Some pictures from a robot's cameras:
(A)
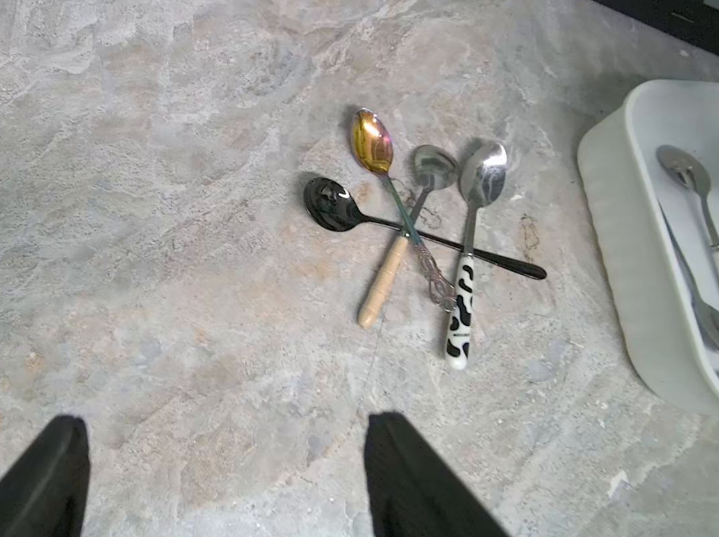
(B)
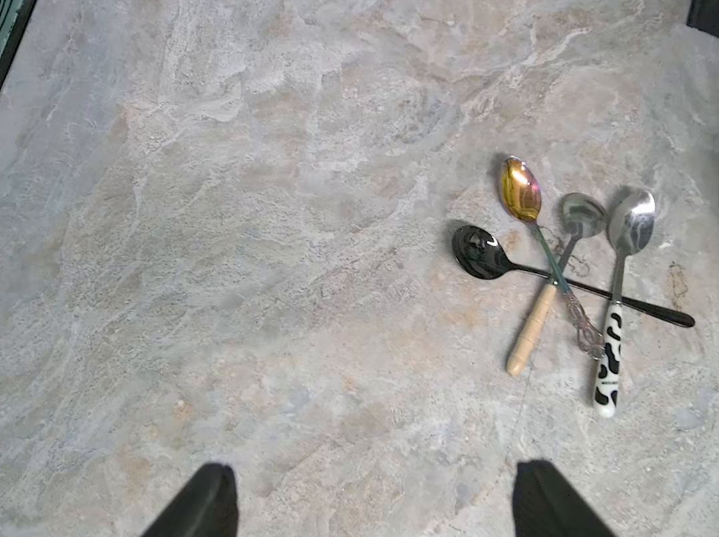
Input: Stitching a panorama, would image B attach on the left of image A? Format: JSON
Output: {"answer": "yes"}
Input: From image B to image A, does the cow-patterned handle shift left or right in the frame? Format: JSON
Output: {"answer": "left"}
